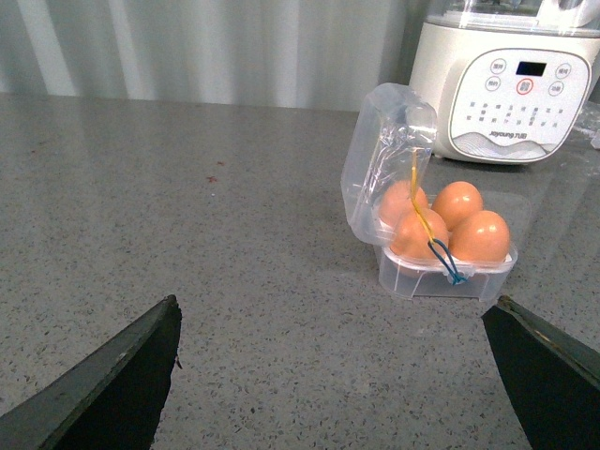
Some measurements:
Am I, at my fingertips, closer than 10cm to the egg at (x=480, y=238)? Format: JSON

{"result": false}

